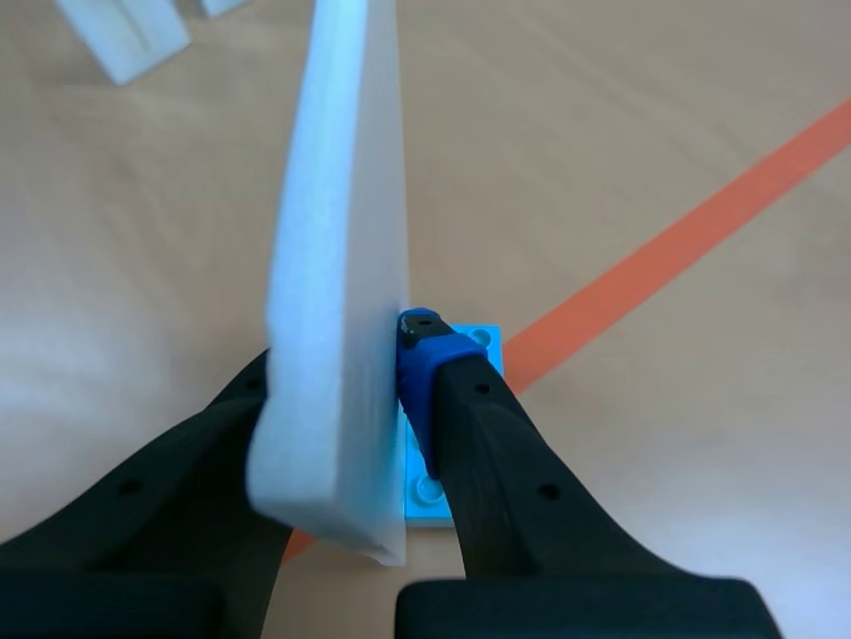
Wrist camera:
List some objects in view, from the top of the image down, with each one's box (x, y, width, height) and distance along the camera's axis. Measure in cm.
- white plastic block: [56, 0, 134, 85]; 31.4 cm
- blue lego brick: [400, 325, 103, 202]; 15.2 cm

